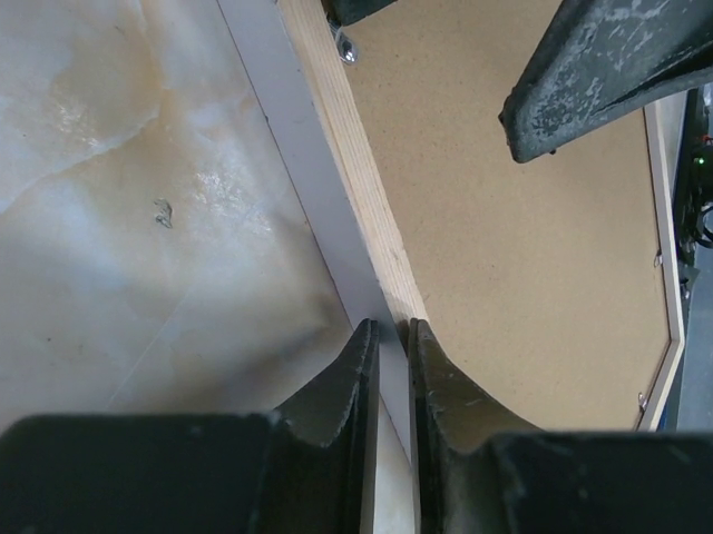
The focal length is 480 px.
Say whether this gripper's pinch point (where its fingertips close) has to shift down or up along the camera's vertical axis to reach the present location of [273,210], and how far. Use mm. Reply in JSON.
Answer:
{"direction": "up", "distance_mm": 35}

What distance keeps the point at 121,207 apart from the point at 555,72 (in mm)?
92

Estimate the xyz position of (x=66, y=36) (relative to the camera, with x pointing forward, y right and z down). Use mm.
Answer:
(101, -59, -47)

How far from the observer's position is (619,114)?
83 millimetres

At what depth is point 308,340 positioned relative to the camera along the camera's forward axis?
0.15m

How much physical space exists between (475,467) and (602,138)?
11.99 inches

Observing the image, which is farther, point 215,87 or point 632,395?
point 632,395

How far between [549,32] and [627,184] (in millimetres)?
301

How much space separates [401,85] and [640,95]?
98 millimetres

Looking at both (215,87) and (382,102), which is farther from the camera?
(382,102)

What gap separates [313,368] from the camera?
5.82 inches

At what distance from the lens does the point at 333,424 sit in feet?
0.23

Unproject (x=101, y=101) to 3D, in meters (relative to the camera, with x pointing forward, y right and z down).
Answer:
(0.106, -0.054, -0.035)

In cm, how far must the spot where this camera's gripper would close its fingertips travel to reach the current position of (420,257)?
3.6

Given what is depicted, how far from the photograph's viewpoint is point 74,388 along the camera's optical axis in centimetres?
10.4

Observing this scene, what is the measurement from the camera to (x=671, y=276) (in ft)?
1.28

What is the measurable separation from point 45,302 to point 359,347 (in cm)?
6.6

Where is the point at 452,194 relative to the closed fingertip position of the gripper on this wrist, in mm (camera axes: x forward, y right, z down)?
(37, 26, -48)

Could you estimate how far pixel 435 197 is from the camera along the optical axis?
0.586ft

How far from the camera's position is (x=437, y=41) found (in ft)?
0.59

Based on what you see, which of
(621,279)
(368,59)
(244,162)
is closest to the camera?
(244,162)

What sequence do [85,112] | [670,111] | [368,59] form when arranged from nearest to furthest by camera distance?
1. [85,112]
2. [368,59]
3. [670,111]

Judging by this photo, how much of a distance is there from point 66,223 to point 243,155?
0.148 ft

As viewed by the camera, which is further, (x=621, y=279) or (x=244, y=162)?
(x=621, y=279)

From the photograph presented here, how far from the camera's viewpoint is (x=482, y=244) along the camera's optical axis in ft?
0.66

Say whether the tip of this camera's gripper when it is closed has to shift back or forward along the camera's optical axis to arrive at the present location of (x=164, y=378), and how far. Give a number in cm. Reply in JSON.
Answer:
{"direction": "back", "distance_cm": 3.2}

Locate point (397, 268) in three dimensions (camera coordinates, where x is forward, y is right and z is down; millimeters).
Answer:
(145, 13, 1)
